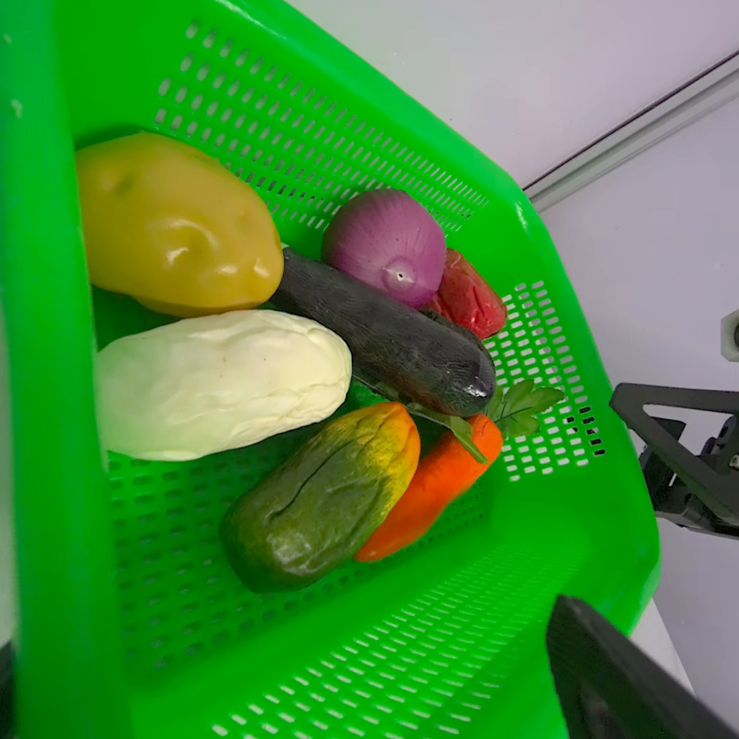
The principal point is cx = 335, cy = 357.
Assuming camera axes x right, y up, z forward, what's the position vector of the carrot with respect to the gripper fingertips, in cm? (7.2, -1.1, 18.2)
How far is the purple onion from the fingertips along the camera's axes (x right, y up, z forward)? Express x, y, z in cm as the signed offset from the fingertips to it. (3.2, 11.2, 16.8)
